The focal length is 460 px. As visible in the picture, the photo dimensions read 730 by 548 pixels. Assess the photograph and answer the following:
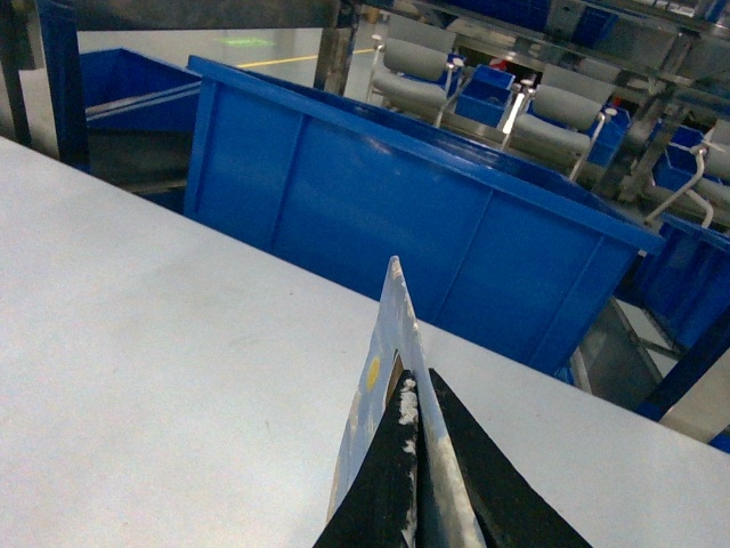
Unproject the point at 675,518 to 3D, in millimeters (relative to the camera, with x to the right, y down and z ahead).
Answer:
(192, 152, 290)

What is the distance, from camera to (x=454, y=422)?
0.259 feet

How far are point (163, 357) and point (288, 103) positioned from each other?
262mm

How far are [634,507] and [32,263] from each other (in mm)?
445

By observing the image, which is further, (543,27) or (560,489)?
(543,27)

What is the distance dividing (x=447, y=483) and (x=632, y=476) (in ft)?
1.02

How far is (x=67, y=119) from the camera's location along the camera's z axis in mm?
462

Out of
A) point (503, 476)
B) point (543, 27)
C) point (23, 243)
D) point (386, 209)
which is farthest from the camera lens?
point (543, 27)

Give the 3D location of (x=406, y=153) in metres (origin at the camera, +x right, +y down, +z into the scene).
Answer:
(0.028, -0.116, 0.414)

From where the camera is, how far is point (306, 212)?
1.533 feet

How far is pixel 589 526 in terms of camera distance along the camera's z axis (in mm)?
272

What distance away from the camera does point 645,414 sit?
0.38 meters

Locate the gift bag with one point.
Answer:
(376, 400)

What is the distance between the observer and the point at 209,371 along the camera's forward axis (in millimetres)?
292

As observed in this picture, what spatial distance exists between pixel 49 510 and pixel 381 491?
0.704 ft

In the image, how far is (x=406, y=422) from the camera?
0.259 feet

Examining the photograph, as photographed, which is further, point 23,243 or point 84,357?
point 23,243

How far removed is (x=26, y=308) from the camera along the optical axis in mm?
294
